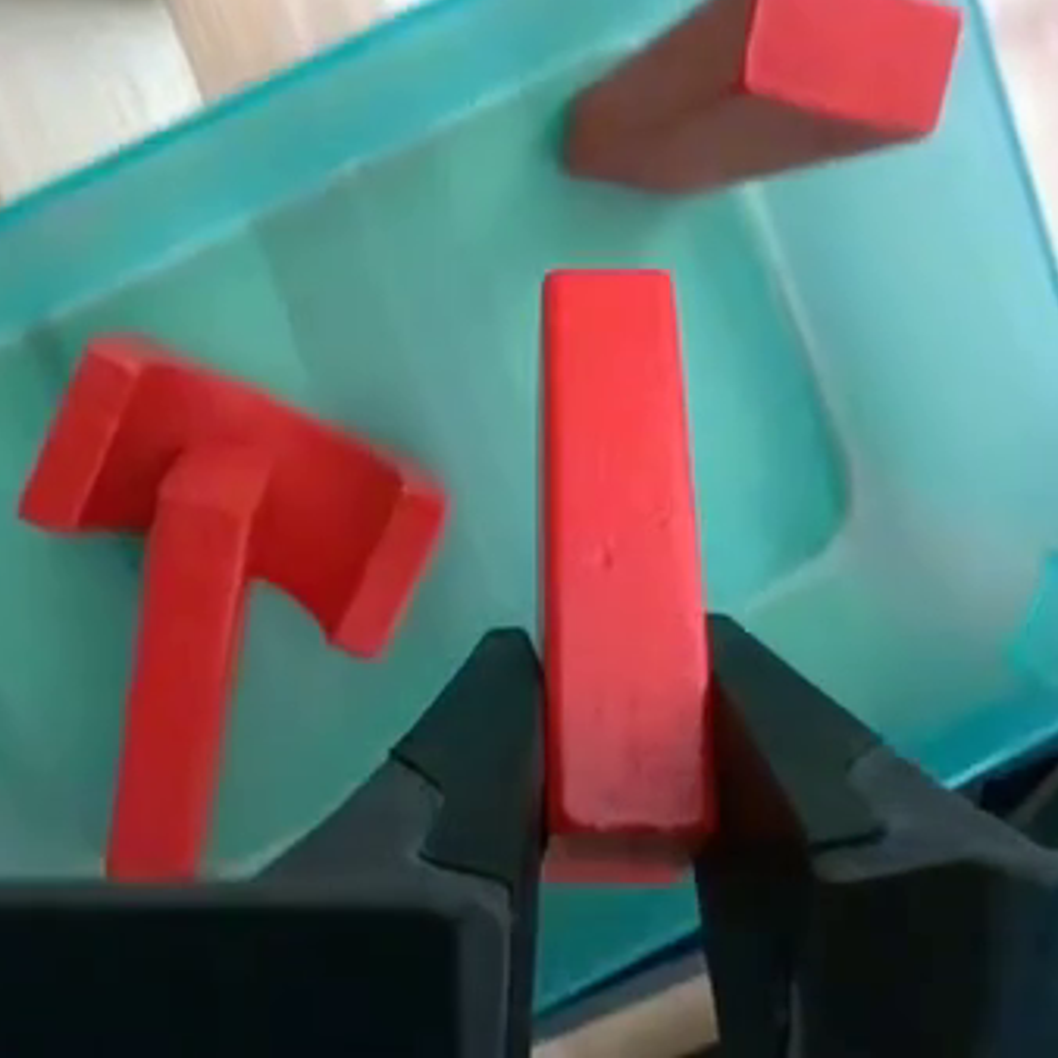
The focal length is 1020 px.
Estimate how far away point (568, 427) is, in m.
0.102
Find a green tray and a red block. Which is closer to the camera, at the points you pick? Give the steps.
Green tray: at (940, 527), depth ≈ 18.9 cm
Red block: at (611, 527), depth ≈ 9.7 cm
Compare the depths: 9.7 < 18.9
Closer: red block
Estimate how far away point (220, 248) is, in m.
0.177
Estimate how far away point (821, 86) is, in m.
0.112
